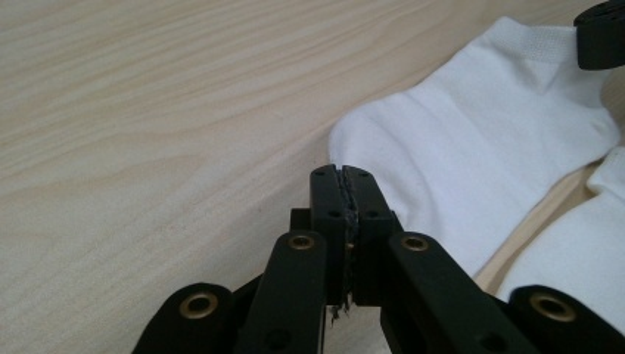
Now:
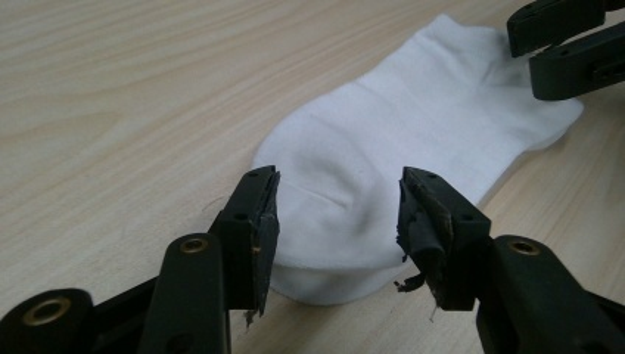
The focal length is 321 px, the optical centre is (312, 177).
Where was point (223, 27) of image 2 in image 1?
[300, 60]
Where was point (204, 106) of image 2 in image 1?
[284, 152]
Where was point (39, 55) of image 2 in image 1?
[122, 87]
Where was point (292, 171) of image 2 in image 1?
hidden
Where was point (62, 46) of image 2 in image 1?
[144, 78]
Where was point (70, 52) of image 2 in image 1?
[151, 84]
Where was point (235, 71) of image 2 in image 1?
[314, 112]
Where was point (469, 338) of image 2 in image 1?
out of view
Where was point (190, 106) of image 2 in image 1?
[271, 152]
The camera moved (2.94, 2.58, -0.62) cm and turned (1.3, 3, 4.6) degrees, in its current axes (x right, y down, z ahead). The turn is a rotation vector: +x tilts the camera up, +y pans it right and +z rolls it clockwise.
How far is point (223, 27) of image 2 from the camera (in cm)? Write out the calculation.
Same point in image 1: (300, 60)
Lens distortion: small
With the camera's turn undone = (300, 60) rotated by (-1.3, -3, -4.6) degrees = (274, 70)
Shift in x = 274 − 223 = 51 px
Pixels from centre = 274 − 312 = -38 px
Depth = (focal length × move right − pixels from centre × move ahead) ÷ shift = (321 × 2.94 − (-38) × (-0.62)) ÷ 51 = (943.74 − 23.56) ÷ 51 = 920.18 ÷ 51 = 18.0 cm
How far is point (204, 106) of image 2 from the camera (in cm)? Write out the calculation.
Same point in image 1: (284, 152)
Lens distortion: small
With the camera's turn undone = (284, 152) rotated by (-1.3, -3, -4.6) degrees = (265, 162)
Shift in x = 265 − 204 = 61 px
Pixels from centre = 265 − 312 = -47 px
Depth = (focal length × move right − pixels from centre × move ahead) ÷ shift = (321 × 2.94 − (-47) × (-0.62)) ÷ 61 = (943.74 − 29.14) ÷ 61 = 914.6 ÷ 61 = 15.0 cm
